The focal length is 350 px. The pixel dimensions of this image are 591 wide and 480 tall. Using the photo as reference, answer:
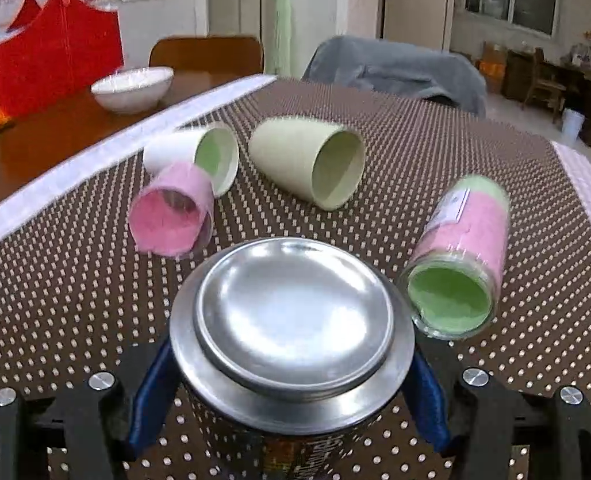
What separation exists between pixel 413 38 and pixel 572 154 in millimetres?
3342

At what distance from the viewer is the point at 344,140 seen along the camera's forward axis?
33.2 centimetres

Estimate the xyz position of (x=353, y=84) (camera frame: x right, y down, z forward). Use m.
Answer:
(0.158, -0.412, 0.873)

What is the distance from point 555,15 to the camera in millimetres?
2955

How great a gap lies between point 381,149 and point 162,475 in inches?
16.99

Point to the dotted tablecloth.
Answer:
(564, 344)

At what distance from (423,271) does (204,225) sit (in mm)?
169

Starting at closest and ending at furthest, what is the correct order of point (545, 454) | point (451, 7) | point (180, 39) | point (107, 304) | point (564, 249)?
point (545, 454), point (107, 304), point (564, 249), point (180, 39), point (451, 7)

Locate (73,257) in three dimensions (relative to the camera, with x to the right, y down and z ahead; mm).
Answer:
(-200, 18, 276)

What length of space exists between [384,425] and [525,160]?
18.57 inches

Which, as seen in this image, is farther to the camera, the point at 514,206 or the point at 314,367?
the point at 514,206

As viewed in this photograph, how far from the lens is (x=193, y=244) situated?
0.286 meters

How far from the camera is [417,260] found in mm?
216

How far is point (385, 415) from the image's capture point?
184 mm

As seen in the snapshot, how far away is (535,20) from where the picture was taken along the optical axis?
3.151 meters

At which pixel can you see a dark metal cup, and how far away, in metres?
(292, 353), 0.078 metres

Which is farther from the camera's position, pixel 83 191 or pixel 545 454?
pixel 83 191

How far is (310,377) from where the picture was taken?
0.244 feet

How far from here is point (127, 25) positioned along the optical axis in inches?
40.52
